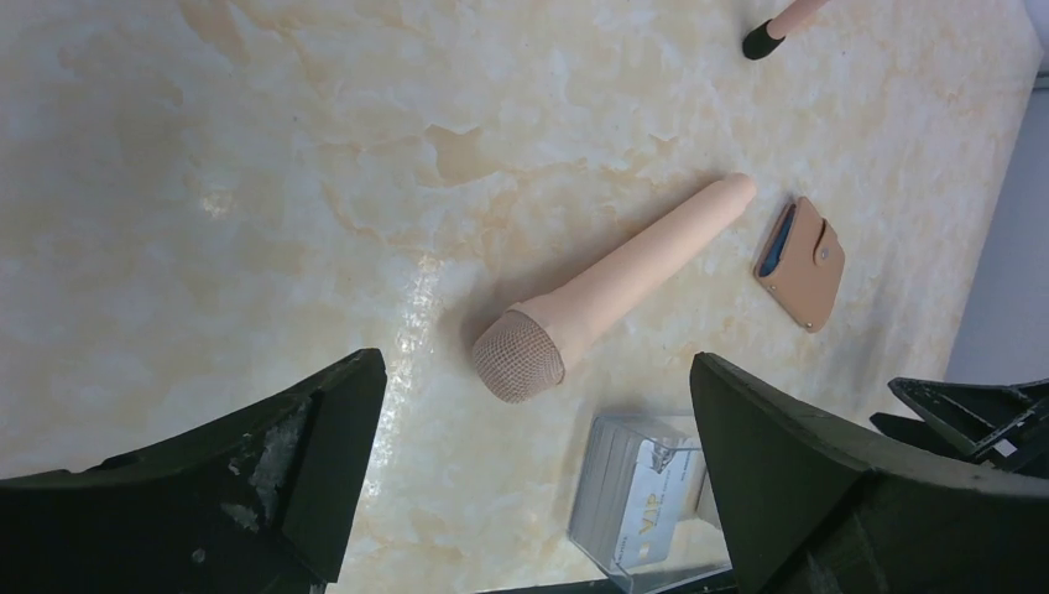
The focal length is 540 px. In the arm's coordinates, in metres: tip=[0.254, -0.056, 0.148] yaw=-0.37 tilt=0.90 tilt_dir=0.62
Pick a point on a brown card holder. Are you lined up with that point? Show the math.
Brown card holder: pixel (799, 269)
Where the gripper would land if lowered straight down: (373, 301)
Error right in the picture: about 0.346 m
Error up in the picture: about -0.003 m
Picture right, in the arm's axes = (cos(yaw), sin(yaw)) = (cos(-0.37), sin(-0.37)) = (0.932, -0.362)
Picture up, in the arm's axes = (-sin(yaw), cos(yaw)) = (0.362, 0.932)
Move = error right * picture right + error up * picture up = 0.346 * (0.932, -0.362) + (-0.003) * (0.362, 0.932) = (0.321, -0.128) m
Target = tip + move = (0.254, -0.056) + (0.321, -0.128) = (0.575, -0.184) m
Distance to move = sqrt(0.321^2 + (-0.128)^2) = 0.346 m
Lined up (within 0.02 m)? 0.346 >= 0.02, so no
